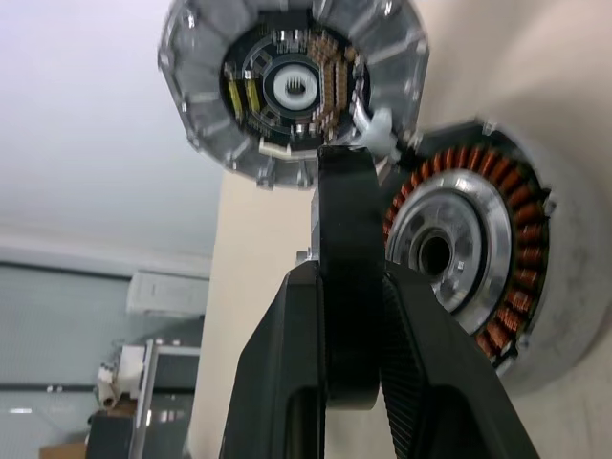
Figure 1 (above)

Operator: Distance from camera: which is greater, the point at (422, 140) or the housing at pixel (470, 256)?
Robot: The point at (422, 140)
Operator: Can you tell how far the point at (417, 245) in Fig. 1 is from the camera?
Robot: 13.9cm
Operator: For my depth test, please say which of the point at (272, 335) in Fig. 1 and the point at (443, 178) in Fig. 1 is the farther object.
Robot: The point at (443, 178) in Fig. 1
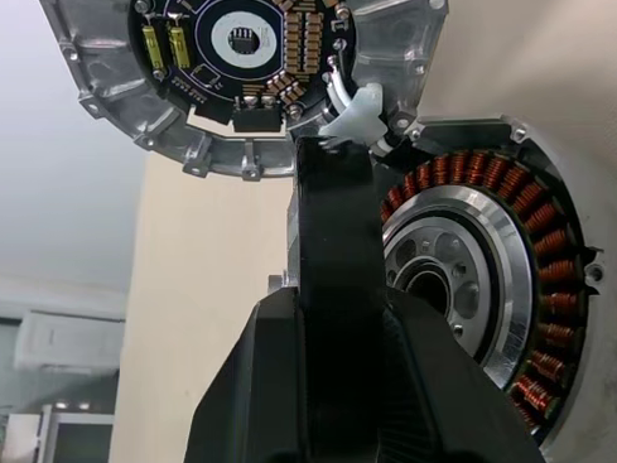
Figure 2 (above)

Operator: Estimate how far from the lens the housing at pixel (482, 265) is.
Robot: 11.1cm
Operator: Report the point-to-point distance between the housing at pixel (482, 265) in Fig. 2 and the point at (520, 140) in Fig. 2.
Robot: 2.7cm
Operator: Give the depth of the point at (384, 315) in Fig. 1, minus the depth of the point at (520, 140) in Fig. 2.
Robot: -2.5cm
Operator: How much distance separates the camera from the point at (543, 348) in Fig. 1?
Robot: 9.3cm
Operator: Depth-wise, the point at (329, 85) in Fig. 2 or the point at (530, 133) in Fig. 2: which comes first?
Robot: The point at (530, 133) in Fig. 2
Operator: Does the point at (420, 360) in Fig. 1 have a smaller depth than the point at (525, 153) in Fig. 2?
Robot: Yes
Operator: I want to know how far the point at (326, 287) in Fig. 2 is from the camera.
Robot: 8.0cm
